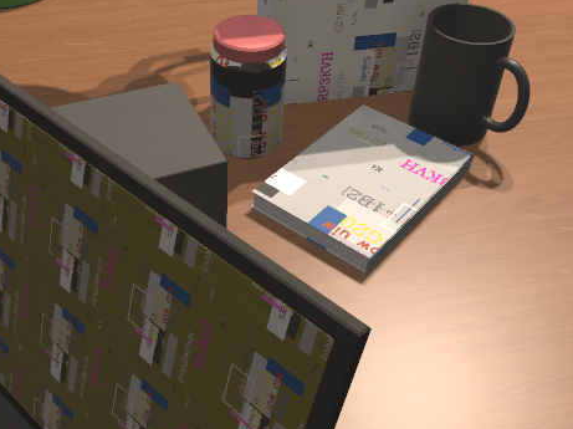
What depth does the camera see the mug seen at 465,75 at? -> 26.5 in
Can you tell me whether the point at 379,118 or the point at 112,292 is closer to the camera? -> the point at 112,292
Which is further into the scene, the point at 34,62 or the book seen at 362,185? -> the point at 34,62
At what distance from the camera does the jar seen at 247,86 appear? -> 24.9 in
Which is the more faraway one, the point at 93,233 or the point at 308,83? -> the point at 308,83
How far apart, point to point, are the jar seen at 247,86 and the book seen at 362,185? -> 5.1 in
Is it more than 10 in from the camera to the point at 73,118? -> yes
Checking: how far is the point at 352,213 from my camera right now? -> 24.5 in
